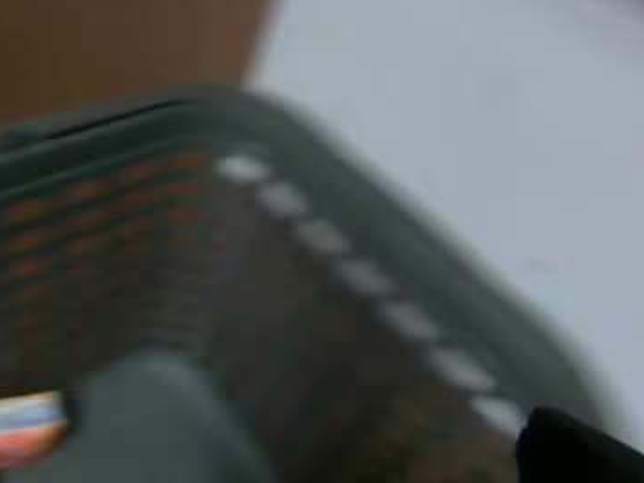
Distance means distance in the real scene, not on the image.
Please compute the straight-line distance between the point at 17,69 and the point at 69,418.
around 27.1 centimetres

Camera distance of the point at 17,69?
around 40.6 centimetres

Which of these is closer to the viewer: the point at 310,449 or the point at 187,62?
the point at 310,449

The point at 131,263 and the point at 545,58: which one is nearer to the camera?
the point at 131,263

